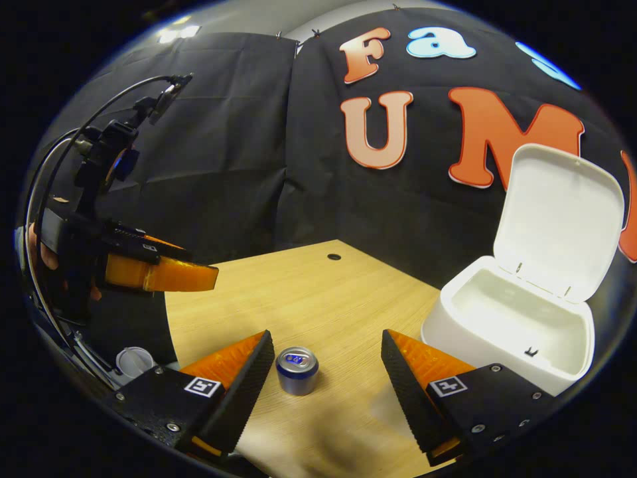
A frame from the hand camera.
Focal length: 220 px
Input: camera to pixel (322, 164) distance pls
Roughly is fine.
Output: Maybe 32 inches.
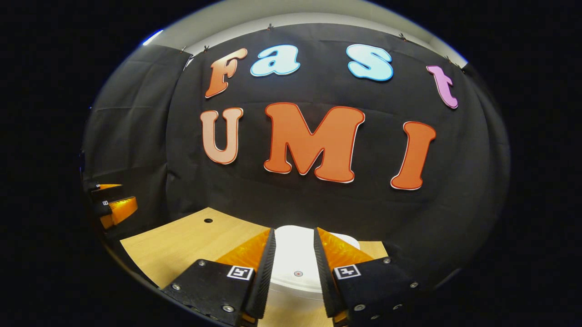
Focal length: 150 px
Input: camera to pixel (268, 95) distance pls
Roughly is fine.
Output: Maybe 20 inches.
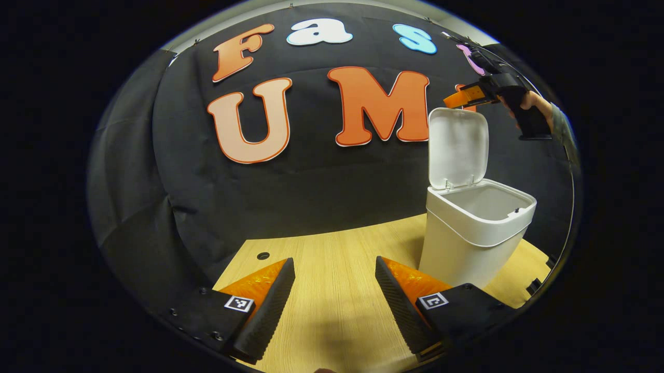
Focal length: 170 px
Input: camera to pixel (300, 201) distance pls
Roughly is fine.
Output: Maybe 23 inches.
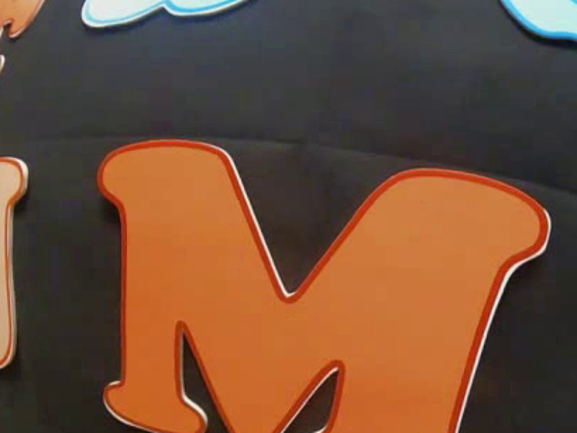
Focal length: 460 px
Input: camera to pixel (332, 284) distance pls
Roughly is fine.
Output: Maybe 13 inches.
